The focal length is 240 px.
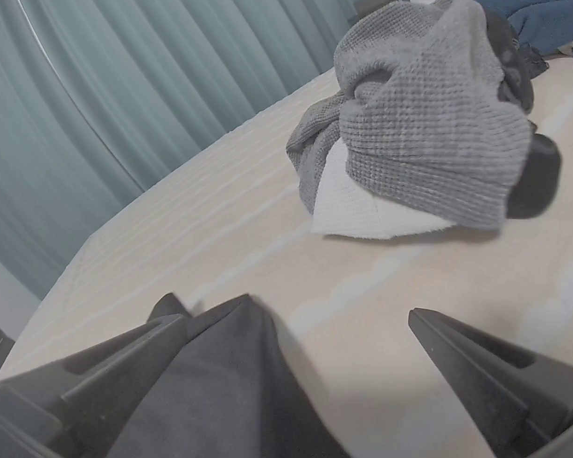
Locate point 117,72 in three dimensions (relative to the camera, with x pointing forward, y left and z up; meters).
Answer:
(0.932, 0.887, 0.776)

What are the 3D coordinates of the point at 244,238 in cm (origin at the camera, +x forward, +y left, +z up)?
(23.6, 4.1, -1.0)

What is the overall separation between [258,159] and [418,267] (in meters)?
0.335

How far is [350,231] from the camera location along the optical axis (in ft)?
0.460

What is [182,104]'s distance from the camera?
3.614 feet

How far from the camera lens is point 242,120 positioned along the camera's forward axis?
3.961ft

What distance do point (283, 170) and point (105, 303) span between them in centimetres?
32.9

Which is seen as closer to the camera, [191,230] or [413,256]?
[413,256]

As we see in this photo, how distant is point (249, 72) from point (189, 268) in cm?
120.2

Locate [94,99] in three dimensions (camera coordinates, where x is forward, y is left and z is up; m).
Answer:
(0.966, 1.040, 0.654)

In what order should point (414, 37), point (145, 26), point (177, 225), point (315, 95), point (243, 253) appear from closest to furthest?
1. point (414, 37)
2. point (243, 253)
3. point (177, 225)
4. point (315, 95)
5. point (145, 26)

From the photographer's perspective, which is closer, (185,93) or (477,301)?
(477,301)

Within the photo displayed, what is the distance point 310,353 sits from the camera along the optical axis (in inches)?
4.68

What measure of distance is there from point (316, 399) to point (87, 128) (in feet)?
5.176

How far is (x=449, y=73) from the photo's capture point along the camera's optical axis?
3.04 inches

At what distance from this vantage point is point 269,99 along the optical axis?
46.57 inches

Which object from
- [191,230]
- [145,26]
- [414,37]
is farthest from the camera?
[145,26]

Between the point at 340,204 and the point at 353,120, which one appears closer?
the point at 353,120

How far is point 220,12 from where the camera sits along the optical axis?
0.900 metres

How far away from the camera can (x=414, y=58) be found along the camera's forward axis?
0.082m

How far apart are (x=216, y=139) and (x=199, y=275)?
1167 millimetres

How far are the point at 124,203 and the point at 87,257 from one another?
2.337 ft

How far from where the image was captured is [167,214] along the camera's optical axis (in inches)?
18.19
